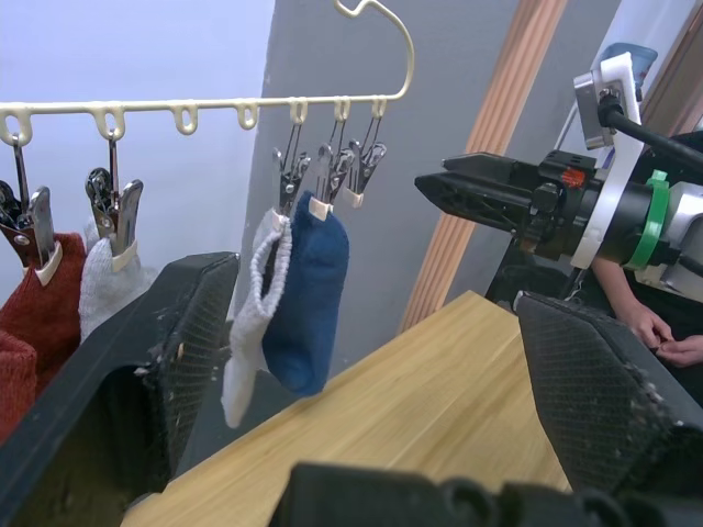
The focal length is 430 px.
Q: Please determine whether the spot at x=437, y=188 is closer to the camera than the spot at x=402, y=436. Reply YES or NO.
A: YES
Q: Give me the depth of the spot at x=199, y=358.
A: 3.1 inches
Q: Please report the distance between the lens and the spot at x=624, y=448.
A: 2.7 inches
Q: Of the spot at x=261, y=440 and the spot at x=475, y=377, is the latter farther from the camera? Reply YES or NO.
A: YES
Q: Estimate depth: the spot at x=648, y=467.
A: 2.5 inches
